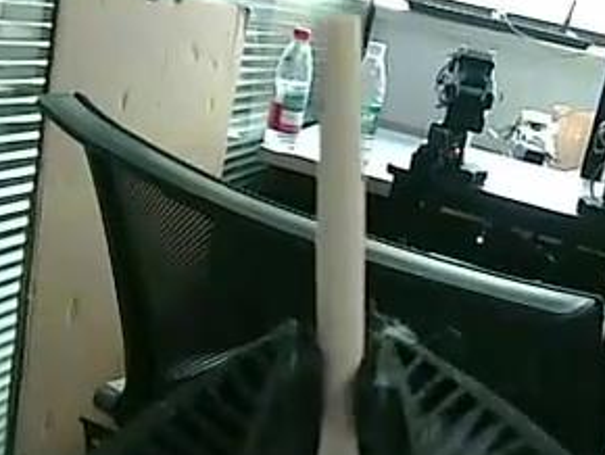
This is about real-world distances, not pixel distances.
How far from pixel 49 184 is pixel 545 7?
1.41 metres

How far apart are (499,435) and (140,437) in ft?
0.13

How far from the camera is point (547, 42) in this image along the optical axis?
1982 millimetres

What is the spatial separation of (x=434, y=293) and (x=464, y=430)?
49.9 centimetres

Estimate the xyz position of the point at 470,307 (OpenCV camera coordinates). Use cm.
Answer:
(10.5, 5.0, 59.1)

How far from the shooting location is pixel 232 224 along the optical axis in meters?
0.66

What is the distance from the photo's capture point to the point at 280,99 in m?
1.55

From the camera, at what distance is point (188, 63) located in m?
1.22

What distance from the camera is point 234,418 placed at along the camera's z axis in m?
0.11

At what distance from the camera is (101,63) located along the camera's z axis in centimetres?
104.6

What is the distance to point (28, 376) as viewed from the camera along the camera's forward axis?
101.3 centimetres

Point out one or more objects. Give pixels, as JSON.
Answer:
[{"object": "upright chopstick", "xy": [336, 174]}]

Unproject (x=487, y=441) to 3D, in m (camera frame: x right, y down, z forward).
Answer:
(0.020, 0.023, 0.103)

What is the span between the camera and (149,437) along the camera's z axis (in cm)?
10.7
